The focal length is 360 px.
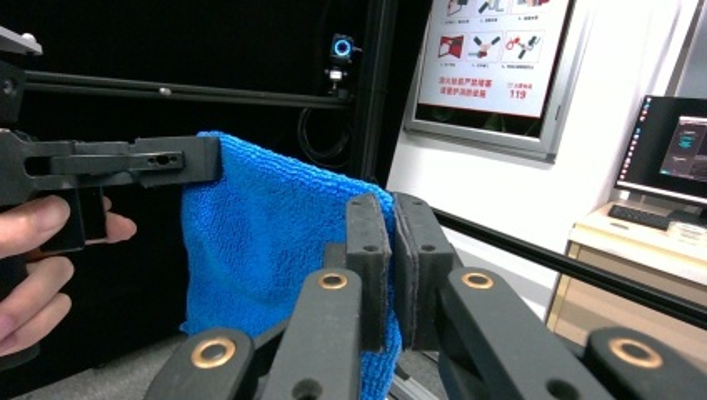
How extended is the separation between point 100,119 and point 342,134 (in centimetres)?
80.1

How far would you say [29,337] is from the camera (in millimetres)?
180

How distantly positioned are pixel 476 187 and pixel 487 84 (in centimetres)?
37.7

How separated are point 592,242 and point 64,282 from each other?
1297 millimetres

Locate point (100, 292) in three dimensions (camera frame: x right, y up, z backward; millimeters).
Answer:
(-771, -284, -1101)

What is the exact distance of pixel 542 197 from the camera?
3.979ft

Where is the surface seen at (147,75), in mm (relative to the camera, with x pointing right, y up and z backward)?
(-548, 332, -962)

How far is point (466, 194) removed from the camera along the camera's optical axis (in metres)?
1.411

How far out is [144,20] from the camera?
91.7 centimetres

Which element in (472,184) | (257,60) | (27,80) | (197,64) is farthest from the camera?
(472,184)

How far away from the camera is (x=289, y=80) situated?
1.260m

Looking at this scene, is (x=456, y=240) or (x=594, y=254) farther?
(x=456, y=240)

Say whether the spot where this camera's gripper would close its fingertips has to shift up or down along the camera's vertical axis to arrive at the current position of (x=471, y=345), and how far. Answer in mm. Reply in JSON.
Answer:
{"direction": "down", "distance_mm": 18}

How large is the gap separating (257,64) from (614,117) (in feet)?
3.998

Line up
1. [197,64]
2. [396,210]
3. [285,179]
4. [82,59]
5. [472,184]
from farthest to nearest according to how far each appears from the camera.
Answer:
[472,184]
[197,64]
[82,59]
[285,179]
[396,210]

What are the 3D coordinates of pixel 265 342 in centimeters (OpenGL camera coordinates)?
(-1.6, -2.6, -6.6)

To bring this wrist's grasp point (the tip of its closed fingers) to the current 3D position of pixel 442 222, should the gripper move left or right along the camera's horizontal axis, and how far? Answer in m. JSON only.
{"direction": "right", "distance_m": 0.286}

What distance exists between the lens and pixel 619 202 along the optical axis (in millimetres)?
1376

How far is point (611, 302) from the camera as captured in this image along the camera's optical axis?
1.152m

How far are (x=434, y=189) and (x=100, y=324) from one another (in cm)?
127.4

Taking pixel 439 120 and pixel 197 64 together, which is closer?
pixel 197 64

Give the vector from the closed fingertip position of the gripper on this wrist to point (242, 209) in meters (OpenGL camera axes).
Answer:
(-0.065, 0.002, -0.074)

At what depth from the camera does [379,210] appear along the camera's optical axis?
10.0cm

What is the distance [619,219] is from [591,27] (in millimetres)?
631

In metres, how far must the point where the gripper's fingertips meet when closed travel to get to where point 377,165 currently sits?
1.311

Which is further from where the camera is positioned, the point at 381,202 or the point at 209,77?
the point at 209,77

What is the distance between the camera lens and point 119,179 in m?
0.173
